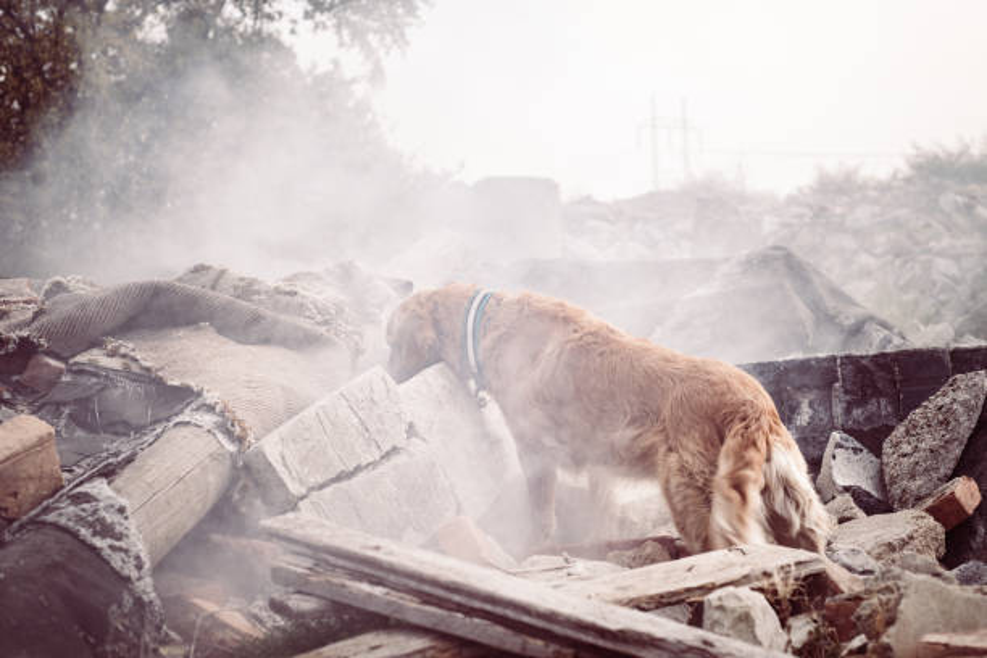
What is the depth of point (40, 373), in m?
3.60
